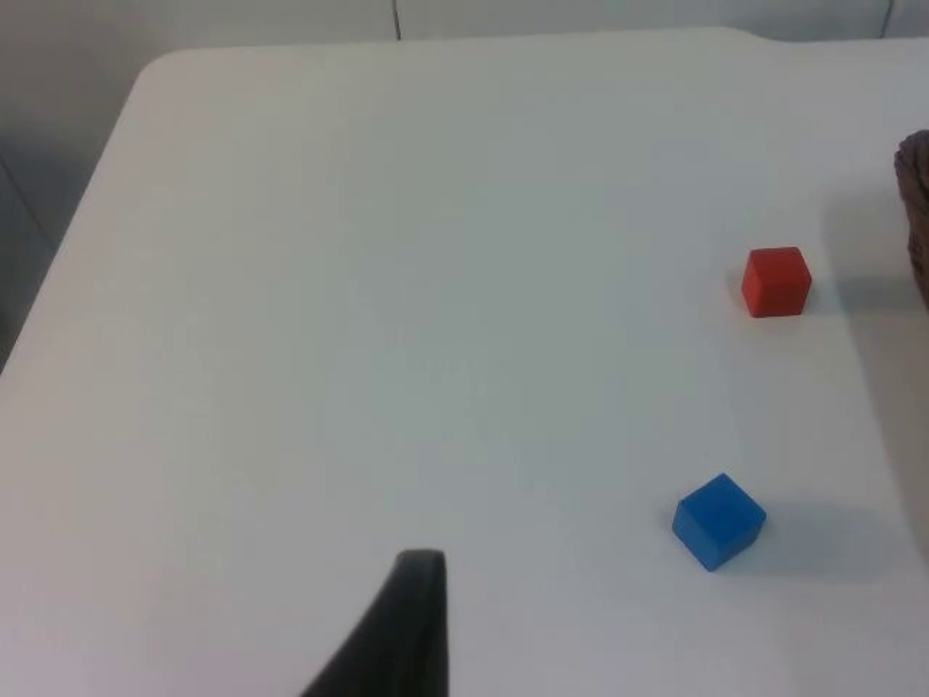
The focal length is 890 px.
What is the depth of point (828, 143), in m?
0.629
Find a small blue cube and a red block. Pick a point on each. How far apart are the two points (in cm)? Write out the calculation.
Small blue cube: at (717, 522), depth ≈ 41.3 cm
Red block: at (775, 283), depth ≈ 50.7 cm
Difference across the image ≈ 13.2 cm
Depth difference = 50.7 - 41.3 = 9.4 cm
Straight-line distance = √(difference across the image² + depth difference²) = √(13.2² + 9.4²) = 16.2 cm
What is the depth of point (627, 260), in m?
0.565
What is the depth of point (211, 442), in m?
0.492
